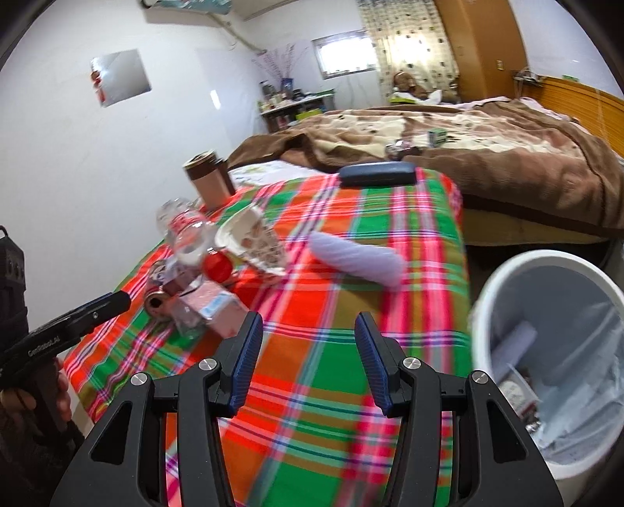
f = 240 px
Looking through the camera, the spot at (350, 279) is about 24.0 centimeters away.
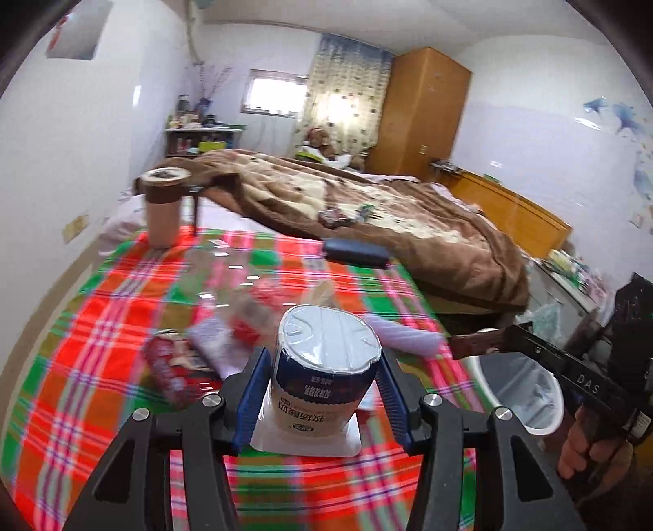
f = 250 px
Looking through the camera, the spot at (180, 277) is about 33.8 centimeters away.
